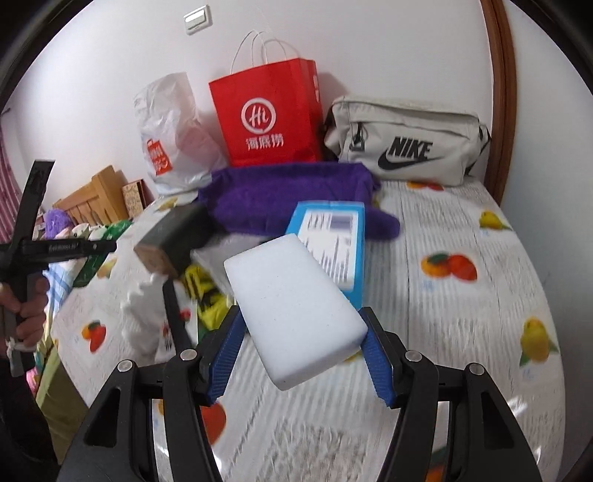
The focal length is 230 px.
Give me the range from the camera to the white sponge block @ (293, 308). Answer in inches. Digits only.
4.2

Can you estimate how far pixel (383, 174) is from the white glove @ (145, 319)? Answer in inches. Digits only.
19.3

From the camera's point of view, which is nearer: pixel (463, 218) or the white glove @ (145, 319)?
white glove @ (145, 319)

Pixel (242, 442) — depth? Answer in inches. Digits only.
5.5

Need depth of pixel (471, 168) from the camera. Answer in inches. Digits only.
19.0

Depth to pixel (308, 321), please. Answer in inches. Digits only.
3.9

